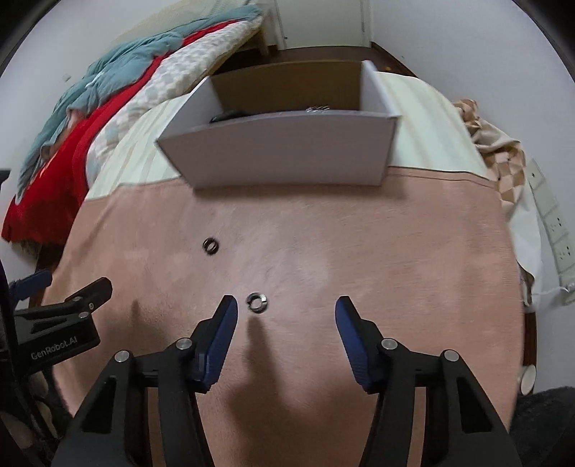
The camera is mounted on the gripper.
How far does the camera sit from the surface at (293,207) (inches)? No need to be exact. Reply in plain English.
The estimated depth of the surface at (293,207) from the camera is 7in.

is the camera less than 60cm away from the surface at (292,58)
No.

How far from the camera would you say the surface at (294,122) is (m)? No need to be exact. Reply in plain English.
The distance from the camera to the surface at (294,122) is 0.13m.

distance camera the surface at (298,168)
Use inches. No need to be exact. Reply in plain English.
The depth of the surface at (298,168) is 7in.

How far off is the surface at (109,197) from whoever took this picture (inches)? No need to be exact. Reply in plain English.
In this image, the depth of the surface at (109,197) is roughly 9in.

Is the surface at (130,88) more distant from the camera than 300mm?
Yes.

